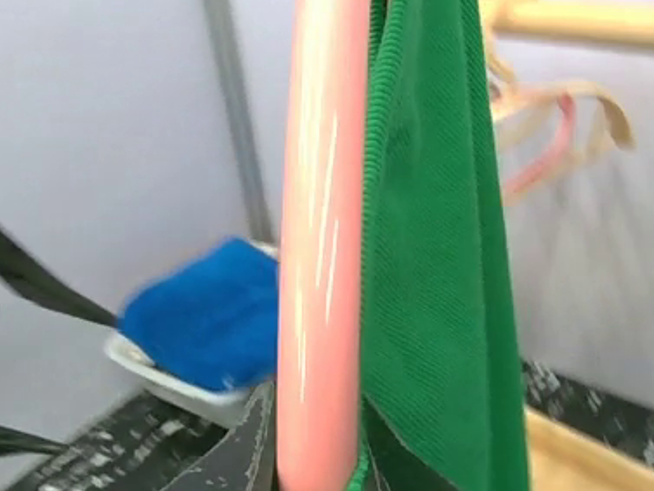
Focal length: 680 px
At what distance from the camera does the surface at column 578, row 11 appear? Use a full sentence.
From the lens, the surface at column 578, row 11 is about 0.479 m away.
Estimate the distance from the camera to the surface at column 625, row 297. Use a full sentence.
The distance from the camera to the surface at column 625, row 297 comes out to 0.860 m.
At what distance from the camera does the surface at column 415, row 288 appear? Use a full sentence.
The z-distance from the camera to the surface at column 415, row 288 is 0.158 m.
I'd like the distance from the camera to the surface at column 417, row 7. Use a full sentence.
The surface at column 417, row 7 sits 0.163 m from the camera.
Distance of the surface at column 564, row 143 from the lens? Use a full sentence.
The scene depth at the surface at column 564, row 143 is 0.805 m.
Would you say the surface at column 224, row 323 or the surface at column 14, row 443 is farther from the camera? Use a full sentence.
Of the surface at column 224, row 323 and the surface at column 14, row 443, the camera is farther from the surface at column 224, row 323.
